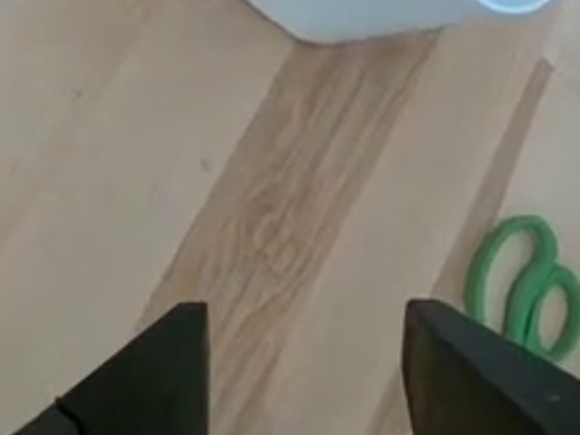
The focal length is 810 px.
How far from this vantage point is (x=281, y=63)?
26.1cm

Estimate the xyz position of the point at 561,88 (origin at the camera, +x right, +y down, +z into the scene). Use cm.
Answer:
(10.7, -5.1, 32.7)

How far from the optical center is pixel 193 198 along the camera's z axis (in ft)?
0.801

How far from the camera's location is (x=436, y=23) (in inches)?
8.42

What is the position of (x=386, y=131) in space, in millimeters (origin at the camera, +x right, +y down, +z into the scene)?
(33, -30, 282)

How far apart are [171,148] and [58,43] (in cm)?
4.4

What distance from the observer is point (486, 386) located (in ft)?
0.264

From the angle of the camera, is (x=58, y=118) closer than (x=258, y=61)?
Yes

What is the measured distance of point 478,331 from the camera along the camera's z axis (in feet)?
0.316

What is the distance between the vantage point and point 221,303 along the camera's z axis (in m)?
0.248

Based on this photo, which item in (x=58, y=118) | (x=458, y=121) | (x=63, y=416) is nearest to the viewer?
(x=63, y=416)

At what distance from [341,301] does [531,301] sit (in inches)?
3.28

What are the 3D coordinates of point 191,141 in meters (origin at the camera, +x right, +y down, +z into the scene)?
(-0.030, -0.023, 0.244)

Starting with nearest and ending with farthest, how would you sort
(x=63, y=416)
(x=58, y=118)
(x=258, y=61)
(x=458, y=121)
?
(x=63, y=416) → (x=58, y=118) → (x=258, y=61) → (x=458, y=121)

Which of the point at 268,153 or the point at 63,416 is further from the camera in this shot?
the point at 268,153

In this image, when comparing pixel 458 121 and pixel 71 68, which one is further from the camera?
pixel 458 121

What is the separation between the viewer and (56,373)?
22.1 cm

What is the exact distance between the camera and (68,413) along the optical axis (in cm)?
7.1

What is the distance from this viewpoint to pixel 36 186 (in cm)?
22.0

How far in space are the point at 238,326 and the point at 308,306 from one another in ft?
0.085

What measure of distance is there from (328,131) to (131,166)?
7.0cm

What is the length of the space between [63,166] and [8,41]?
1.47 inches

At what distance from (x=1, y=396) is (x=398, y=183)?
5.79 inches
